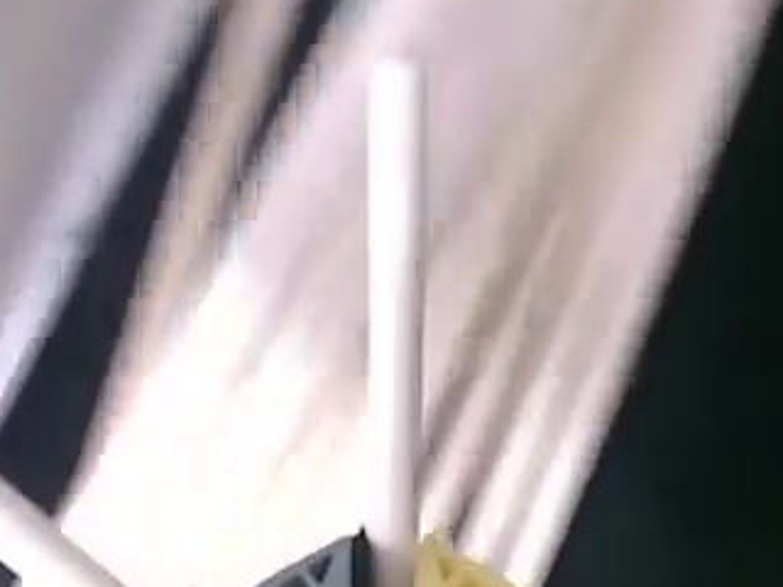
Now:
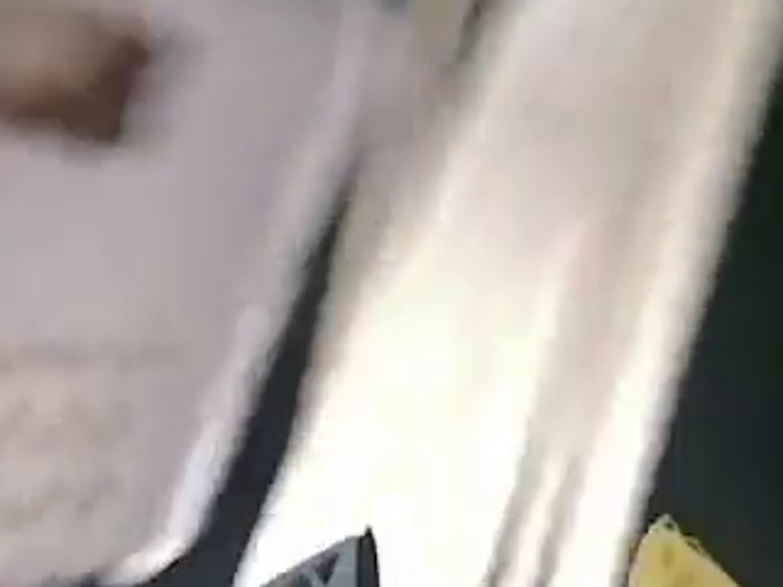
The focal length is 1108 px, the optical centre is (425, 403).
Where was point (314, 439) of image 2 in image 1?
[102, 450]
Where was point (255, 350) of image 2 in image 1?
[39, 322]
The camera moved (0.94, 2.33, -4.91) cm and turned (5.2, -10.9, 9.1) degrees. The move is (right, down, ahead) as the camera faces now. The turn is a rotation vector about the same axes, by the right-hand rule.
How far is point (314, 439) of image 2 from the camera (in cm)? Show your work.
In image 1: (102, 450)
Lens distortion: small
Without the rotation = (102, 450) rotated by (-5.2, 10.9, -9.1) degrees = (337, 581)
Shift in y = 581 - 439 = 142 px
Pixels from centre = 581 - 403 = 178 px
Depth = (focal length * move down - pixels from centre * move ahead) / shift = (1108 * 2.33 - 178 * (-4.91)) / 142 = (2581.64 - (-873.98)) / 142 = 3455.62 / 142 = 24.3 cm
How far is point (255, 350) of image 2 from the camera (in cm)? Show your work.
In image 1: (39, 322)
Lens distortion: small
Without the rotation = (39, 322) rotated by (-5.2, 10.9, -9.1) degrees = (263, 467)
Shift in y = 467 - 350 = 117 px
Pixels from centre = 467 - 403 = 64 px
Depth = (focal length * move down - pixels from centre * move ahead) / shift = (1108 * 2.33 - 64 * (-4.91)) / 117 = (2581.64 - (-314.24)) / 117 = 2895.88 / 117 = 24.8 cm
